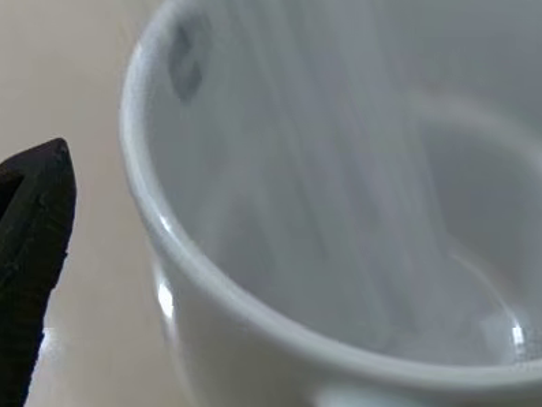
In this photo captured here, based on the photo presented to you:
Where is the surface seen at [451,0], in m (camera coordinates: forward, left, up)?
(0.144, -0.030, 0.033)

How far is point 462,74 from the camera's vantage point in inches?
5.98

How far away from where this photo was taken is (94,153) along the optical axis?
0.215m

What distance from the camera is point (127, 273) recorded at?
0.637 feet

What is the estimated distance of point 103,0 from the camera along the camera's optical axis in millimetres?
248

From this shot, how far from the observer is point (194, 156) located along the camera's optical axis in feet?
0.408

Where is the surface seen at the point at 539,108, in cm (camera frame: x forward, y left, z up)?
(14.0, -4.3, 1.5)

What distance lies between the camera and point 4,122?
0.727ft

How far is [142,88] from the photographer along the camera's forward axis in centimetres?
11.0

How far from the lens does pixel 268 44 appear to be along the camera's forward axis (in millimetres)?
138

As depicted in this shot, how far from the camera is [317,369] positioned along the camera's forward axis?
9.9 centimetres
